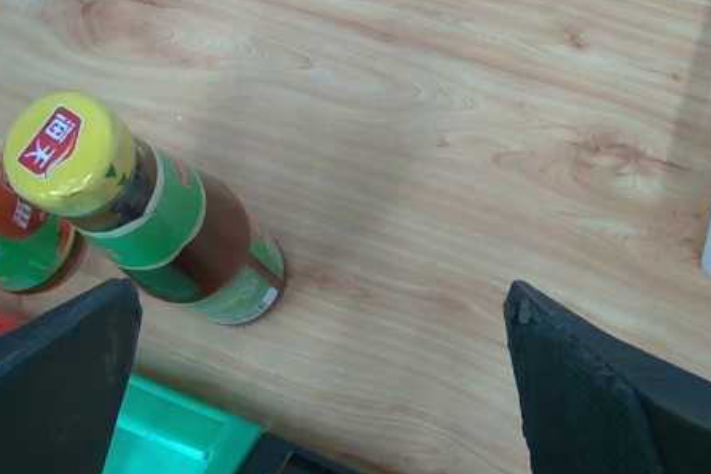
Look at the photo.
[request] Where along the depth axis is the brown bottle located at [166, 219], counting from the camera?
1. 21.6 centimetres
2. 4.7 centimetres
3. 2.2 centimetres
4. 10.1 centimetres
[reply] 1
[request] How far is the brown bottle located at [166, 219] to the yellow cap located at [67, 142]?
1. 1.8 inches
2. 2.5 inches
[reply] 1
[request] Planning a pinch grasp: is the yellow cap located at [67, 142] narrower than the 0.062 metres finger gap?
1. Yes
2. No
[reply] 1
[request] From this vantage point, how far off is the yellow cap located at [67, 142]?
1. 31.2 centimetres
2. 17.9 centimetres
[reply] 2
